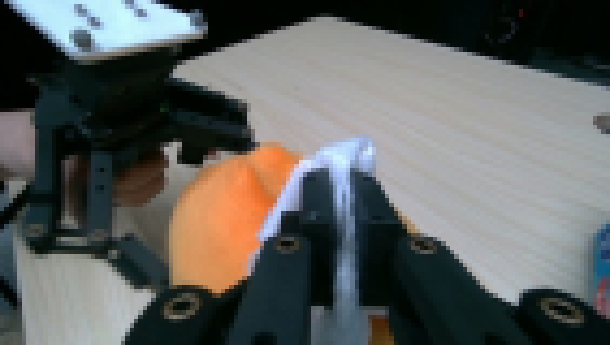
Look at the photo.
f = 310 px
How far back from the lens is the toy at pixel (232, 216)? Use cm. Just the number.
11.4

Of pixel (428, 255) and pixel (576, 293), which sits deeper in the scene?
pixel (576, 293)

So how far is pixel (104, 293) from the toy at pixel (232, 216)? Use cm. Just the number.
17.6

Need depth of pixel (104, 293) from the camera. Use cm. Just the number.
22.3

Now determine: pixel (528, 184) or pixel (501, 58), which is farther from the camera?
pixel (501, 58)

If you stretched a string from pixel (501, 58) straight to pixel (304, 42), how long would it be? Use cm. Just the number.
133.5

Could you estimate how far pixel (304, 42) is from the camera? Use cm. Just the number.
57.5

